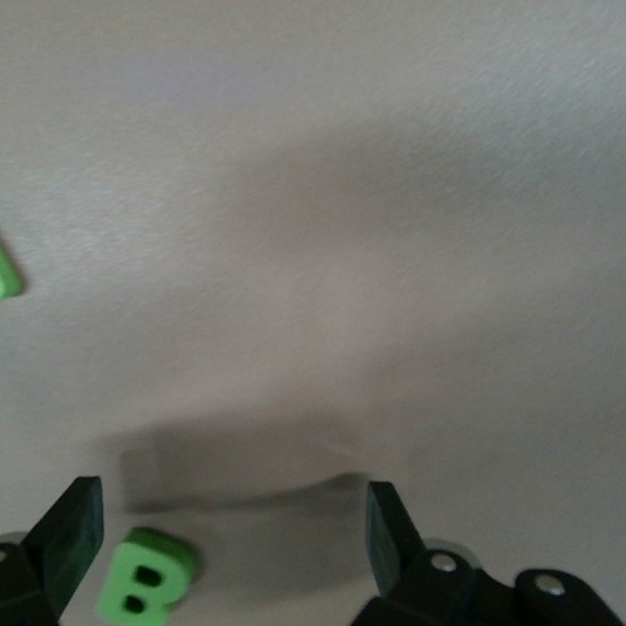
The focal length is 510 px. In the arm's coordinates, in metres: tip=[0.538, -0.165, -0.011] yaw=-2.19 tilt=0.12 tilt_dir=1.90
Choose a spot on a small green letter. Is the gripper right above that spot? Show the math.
Small green letter: pixel (153, 566)
Going straight down, the gripper lands at: (234, 509)
Error right in the image ≈ -0.025 m
Error up in the image ≈ -0.014 m
Image right, in the arm's axes = (cos(yaw), sin(yaw)) = (cos(-2.19), sin(-2.19)) = (-0.580, -0.814)
Image up, in the arm's axes = (-sin(yaw), cos(yaw)) = (0.814, -0.580)
Move = error right × image right + error up × image up = -0.025 × (-0.580, -0.814) + (-0.014) × (0.814, -0.580) = (0.003, 0.028) m
New position = tip + move = (0.538, -0.165) + (0.003, 0.028) = (0.541, -0.137) m
Length of the move = √(0.003² + 0.028²) = 0.028 m
Lined up (within 0.02 m)? 0.028 ≥ 0.02, so no
